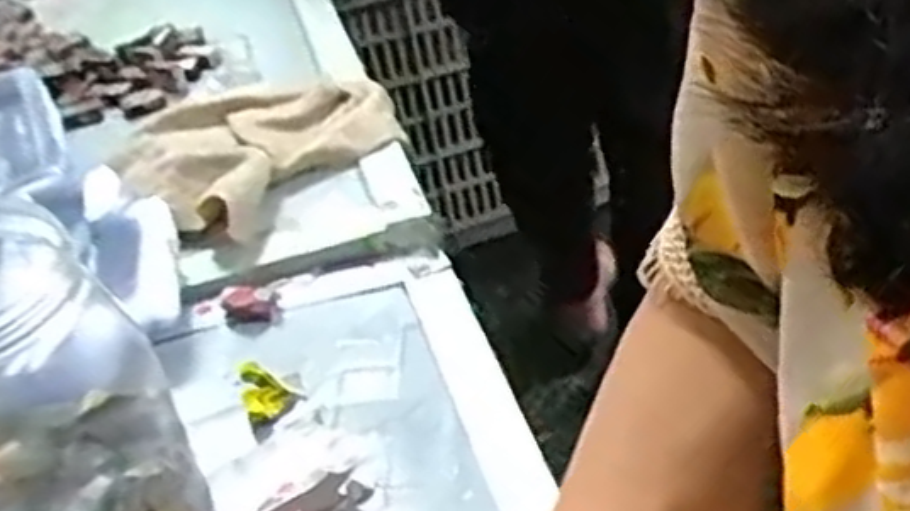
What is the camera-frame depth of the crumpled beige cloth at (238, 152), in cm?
61.4
